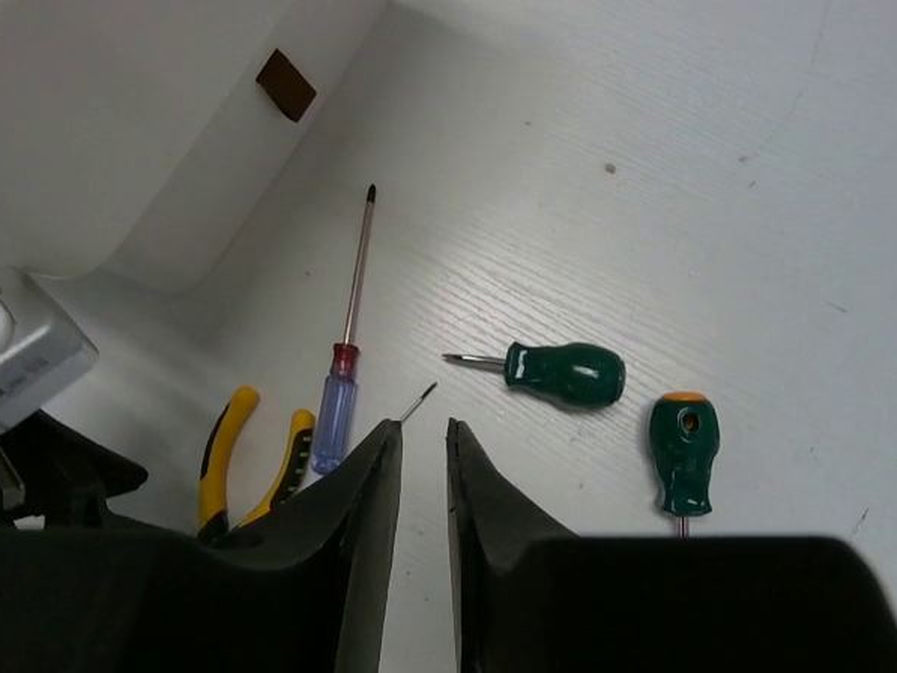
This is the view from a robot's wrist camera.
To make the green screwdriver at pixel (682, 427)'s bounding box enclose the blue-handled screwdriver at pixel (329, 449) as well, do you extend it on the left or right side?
left
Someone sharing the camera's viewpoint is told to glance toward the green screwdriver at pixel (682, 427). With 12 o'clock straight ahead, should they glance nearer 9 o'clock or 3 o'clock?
3 o'clock
